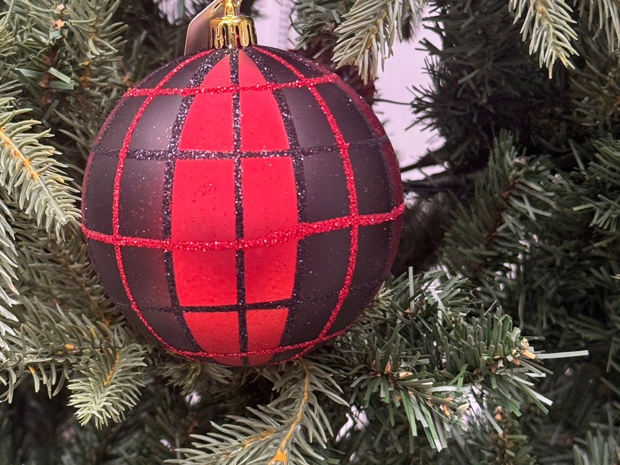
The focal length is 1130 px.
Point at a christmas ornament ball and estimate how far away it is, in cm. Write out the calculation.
Position in the image: (242, 205)
Edges: (101, 279), (379, 128)
Size in pixels = sqrt((379 - 101)**2 + (279 - 128)**2) = 316 px
Physical size ~ 7.8 cm
Depth = focal length * physical size / size in pixels = 1130 * 7.8 / 316 = 27.9 cm
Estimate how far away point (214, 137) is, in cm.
27.2
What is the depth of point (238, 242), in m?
0.27
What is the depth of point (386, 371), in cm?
29.7
